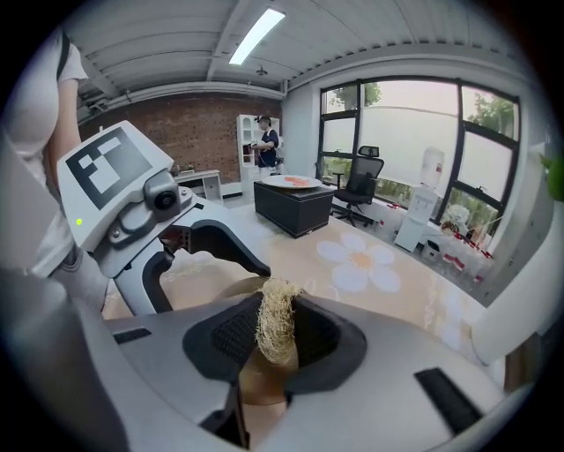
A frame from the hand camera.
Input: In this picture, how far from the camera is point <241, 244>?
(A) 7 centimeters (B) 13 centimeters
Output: (B) 13 centimeters
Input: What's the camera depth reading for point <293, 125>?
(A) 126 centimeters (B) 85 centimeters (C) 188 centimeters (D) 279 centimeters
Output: (D) 279 centimeters
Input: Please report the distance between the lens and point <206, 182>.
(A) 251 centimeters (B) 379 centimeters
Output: (A) 251 centimeters
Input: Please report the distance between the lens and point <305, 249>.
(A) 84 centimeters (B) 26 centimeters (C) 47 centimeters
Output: (B) 26 centimeters
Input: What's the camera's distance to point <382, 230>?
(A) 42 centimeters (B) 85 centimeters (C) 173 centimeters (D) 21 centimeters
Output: (C) 173 centimeters
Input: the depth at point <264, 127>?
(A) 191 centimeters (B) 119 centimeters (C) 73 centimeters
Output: (A) 191 centimeters
